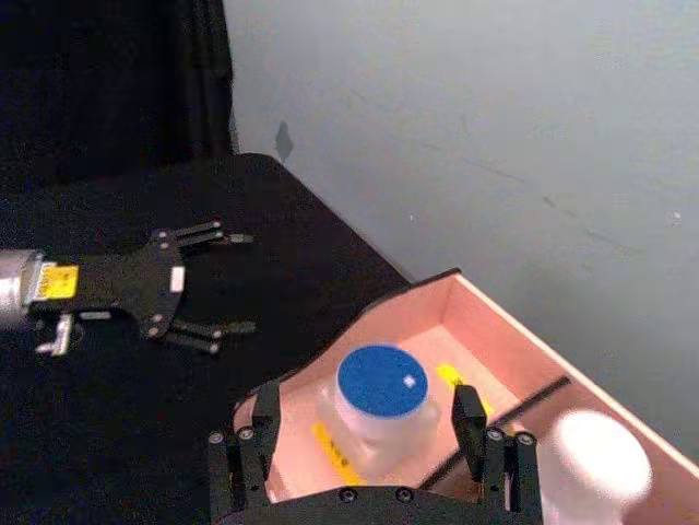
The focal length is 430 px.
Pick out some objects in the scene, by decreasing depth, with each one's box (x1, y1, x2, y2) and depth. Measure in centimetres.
- black curtain: [0, 0, 233, 192]; 75.7 cm
- pink box: [266, 272, 699, 525]; 35.9 cm
- white bottle: [318, 346, 440, 482]; 22.9 cm
- white bottle: [537, 410, 652, 525]; 15.6 cm

